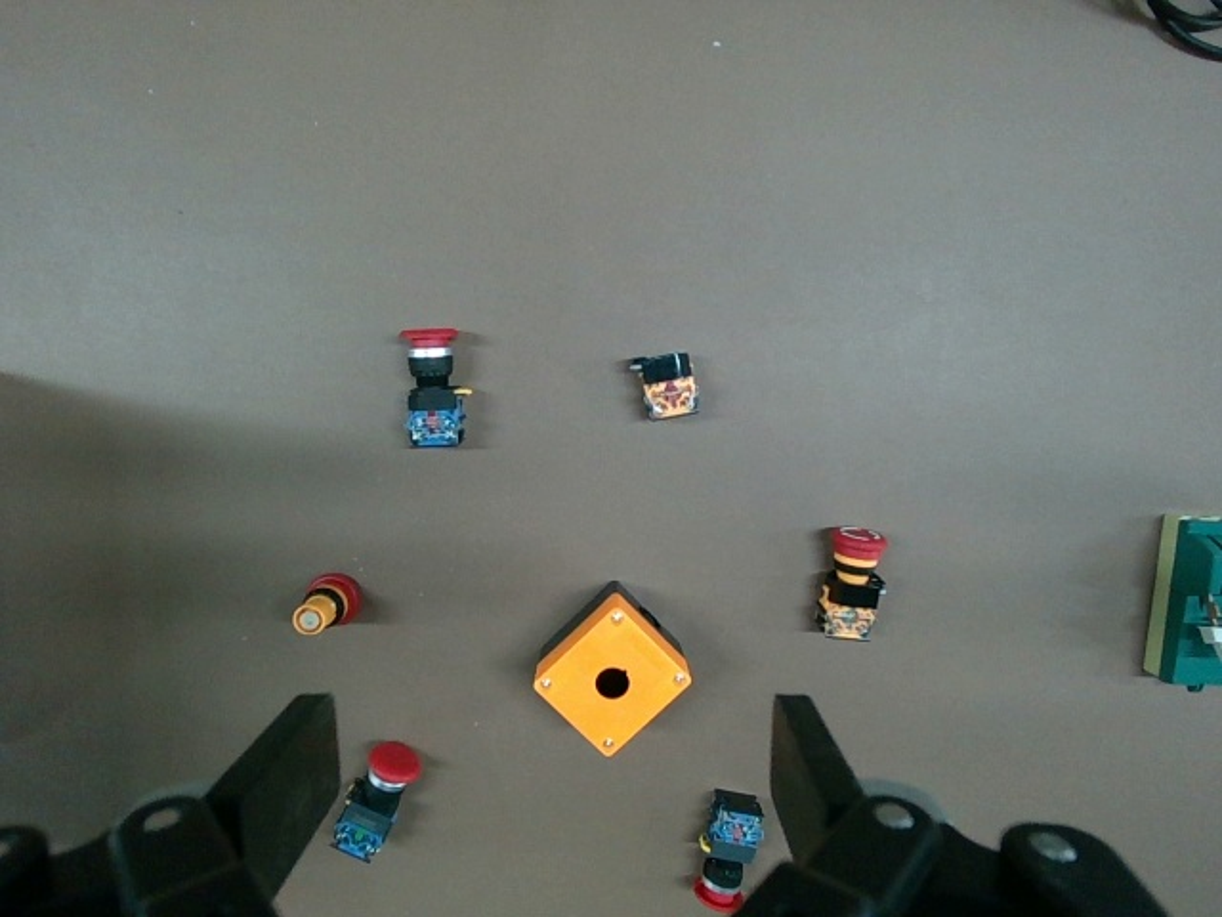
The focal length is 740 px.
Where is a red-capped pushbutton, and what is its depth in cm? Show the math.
Location: (392, 759)
Edges: (369, 766), (421, 766)
Size in the image = 421 − 369 = 52 px
True size ≈ 3.6 cm
Depth = focal length × true size / size in the image = 740 × 3.6 / 52 = 51.2 cm
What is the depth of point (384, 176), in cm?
49.0
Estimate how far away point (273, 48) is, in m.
0.478
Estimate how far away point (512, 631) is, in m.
0.535
